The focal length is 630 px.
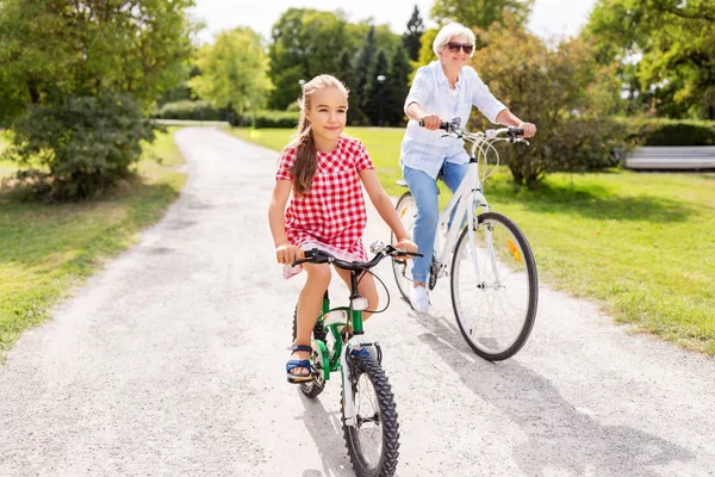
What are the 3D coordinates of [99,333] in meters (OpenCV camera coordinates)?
(-1.92, 0.71, 4.66)

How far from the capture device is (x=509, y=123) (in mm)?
4469

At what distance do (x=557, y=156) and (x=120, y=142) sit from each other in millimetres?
7898

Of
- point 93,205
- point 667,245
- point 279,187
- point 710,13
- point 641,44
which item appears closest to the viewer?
point 279,187

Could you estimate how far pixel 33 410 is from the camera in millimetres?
3447

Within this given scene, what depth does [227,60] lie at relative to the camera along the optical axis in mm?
52312

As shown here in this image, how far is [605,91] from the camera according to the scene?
38.1 ft

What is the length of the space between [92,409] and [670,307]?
422 cm

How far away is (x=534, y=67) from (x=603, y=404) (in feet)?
30.0

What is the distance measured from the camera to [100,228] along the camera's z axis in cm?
859

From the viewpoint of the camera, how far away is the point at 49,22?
10320mm

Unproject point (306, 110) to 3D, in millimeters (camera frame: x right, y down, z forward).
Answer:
(-240, -608, 2967)

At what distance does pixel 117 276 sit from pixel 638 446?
16.3ft

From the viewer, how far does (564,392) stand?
11.7 ft

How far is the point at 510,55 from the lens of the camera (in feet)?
38.1

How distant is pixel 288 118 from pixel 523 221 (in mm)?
49758

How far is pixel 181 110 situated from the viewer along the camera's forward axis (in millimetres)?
73750

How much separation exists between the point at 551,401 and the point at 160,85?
11317 mm

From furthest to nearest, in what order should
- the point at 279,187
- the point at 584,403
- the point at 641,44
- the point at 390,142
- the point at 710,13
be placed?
1. the point at 390,142
2. the point at 641,44
3. the point at 710,13
4. the point at 584,403
5. the point at 279,187

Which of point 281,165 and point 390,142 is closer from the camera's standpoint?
point 281,165

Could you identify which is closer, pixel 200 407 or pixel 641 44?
pixel 200 407

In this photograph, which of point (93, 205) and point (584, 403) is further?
point (93, 205)

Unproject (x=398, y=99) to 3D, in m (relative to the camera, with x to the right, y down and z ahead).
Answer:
(4.09, -13.83, 62.28)
